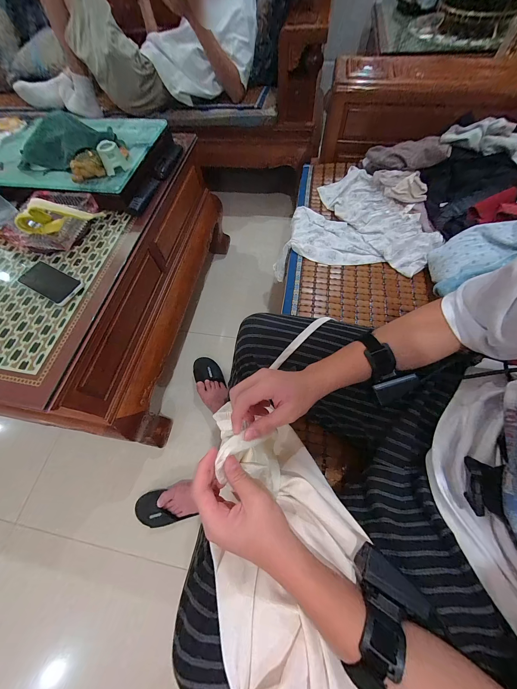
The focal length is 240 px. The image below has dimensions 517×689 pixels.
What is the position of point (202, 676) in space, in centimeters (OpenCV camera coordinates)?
(-6.2, 36.6, 26.8)

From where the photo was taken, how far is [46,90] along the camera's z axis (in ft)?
3.44

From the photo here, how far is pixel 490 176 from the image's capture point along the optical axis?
24.28 inches

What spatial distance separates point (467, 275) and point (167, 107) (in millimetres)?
1275

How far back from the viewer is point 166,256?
0.78m

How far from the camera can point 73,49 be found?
89.5cm

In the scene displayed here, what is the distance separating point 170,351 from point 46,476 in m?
0.70

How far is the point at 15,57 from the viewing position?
111.9cm

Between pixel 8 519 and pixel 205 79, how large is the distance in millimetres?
1787

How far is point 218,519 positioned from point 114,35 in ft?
4.79

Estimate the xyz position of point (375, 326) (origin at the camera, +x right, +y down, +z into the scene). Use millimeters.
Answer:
(268, -42, 558)

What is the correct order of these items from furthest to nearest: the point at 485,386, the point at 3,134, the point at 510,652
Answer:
the point at 3,134 → the point at 485,386 → the point at 510,652

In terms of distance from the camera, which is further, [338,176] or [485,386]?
[338,176]

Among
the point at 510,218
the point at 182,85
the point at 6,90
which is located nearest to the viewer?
the point at 510,218

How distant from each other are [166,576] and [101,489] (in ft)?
1.19

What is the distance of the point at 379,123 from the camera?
0.69 m

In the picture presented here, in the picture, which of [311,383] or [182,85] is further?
[182,85]

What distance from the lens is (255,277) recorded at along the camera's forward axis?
119.5cm

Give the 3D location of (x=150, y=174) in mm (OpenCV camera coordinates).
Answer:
(-314, -496, 706)

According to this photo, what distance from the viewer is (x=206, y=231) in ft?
3.21

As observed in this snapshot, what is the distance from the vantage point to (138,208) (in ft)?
2.19

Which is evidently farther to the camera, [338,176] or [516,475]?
[338,176]

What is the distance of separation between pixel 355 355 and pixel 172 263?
0.68 m
